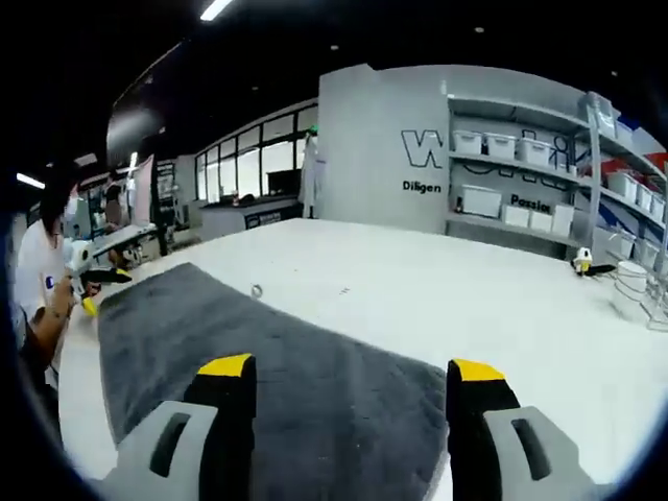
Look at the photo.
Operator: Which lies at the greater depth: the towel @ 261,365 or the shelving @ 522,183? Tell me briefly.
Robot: Farther: the shelving
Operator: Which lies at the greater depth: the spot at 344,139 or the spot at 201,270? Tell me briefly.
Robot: Farther: the spot at 344,139
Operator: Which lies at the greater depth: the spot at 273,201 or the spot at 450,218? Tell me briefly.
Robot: Farther: the spot at 273,201
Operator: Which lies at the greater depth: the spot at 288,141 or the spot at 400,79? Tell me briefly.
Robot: Farther: the spot at 288,141
